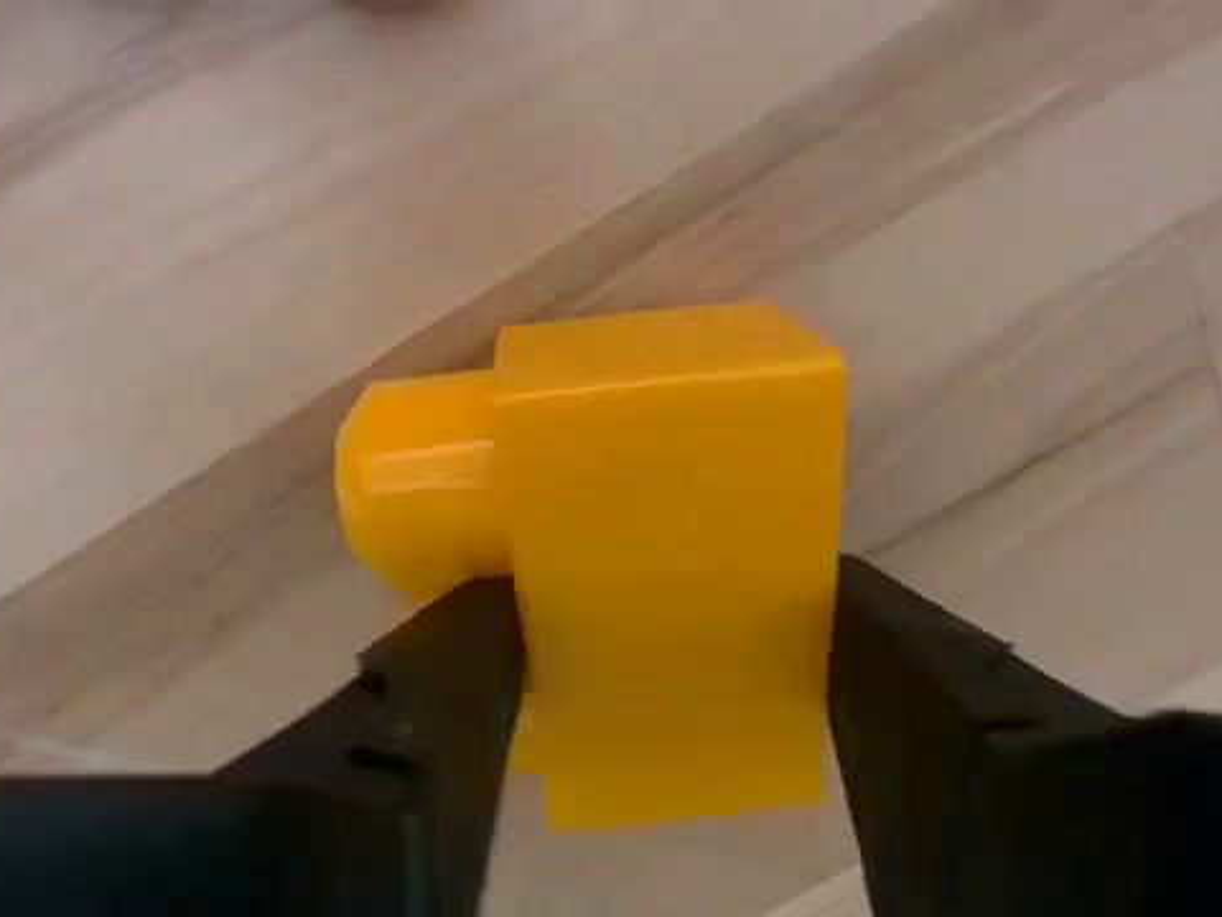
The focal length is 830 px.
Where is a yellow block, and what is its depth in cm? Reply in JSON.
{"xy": [665, 536], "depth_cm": 8.9}
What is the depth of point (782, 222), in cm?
10.1
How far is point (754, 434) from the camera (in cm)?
8.4
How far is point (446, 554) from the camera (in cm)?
9.4
